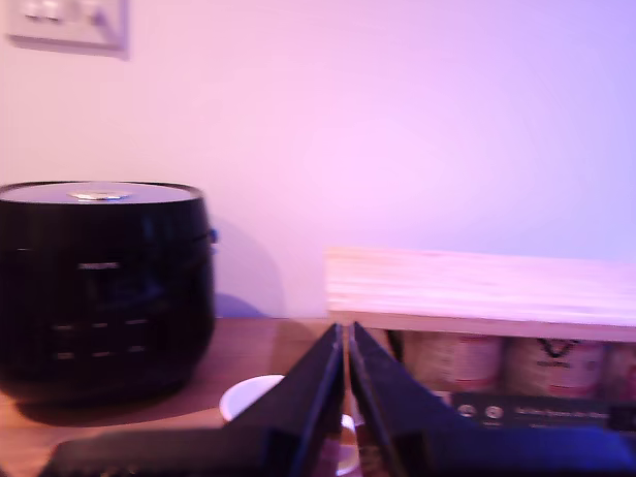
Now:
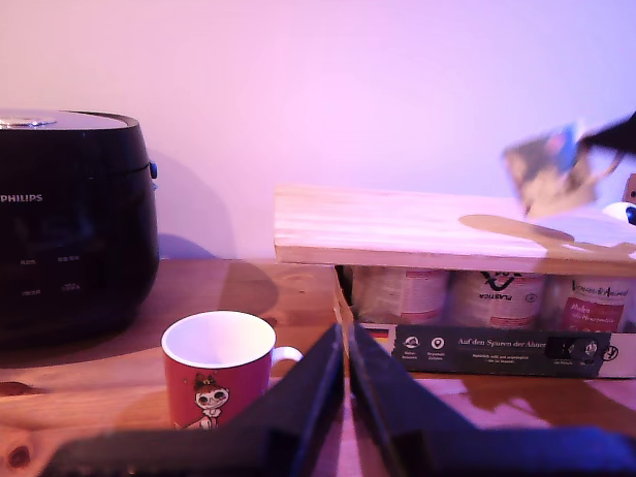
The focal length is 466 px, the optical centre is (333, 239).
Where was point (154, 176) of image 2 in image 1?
[214, 241]
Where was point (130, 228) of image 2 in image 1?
[191, 291]
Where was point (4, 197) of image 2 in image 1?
[82, 265]
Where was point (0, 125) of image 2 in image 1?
[82, 200]
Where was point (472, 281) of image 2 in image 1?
[528, 347]
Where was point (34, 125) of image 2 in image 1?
[112, 199]
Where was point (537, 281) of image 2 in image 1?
[596, 348]
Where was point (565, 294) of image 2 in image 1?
[626, 362]
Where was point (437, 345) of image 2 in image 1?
[492, 414]
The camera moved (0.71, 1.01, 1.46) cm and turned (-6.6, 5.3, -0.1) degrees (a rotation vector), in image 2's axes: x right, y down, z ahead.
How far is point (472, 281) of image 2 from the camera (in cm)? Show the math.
In image 1: (528, 347)
Lens distortion: small
Without the rotation = (528, 347) rotated by (6.6, -5.3, 0.1) degrees = (476, 289)
Shift in y = 289 - 281 = 8 px, too small to triangulate
Estimated depth ~ 47.5 cm
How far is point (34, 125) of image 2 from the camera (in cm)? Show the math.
In image 1: (112, 199)
Lens distortion: small
Without the rotation = (112, 199) rotated by (6.6, -5.3, 0.1) degrees = (52, 140)
Shift in x = 52 - 34 = 18 px
Pixels from centre = 52 - 333 = -281 px
Depth = (focal length * move right - pixels from centre * move ahead) / shift = (466 * 0.71 - (-281) * 1.46) / 18 = (330.86 - (-410.26)) / 18 = 741.12 / 18 = 41.2 cm
